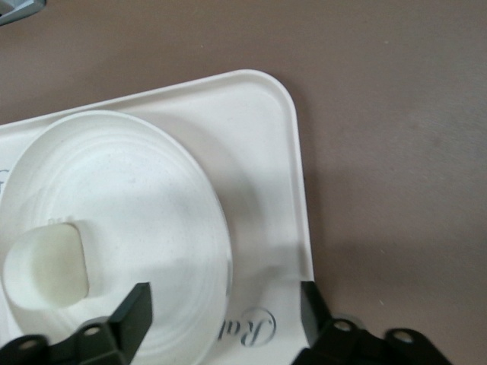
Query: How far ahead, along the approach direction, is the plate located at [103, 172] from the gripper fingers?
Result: 80 mm
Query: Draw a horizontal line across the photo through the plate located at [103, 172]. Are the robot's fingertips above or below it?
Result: below
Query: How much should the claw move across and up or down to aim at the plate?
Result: left by 102 mm and up by 60 mm
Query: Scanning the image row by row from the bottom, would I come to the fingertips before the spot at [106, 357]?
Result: no
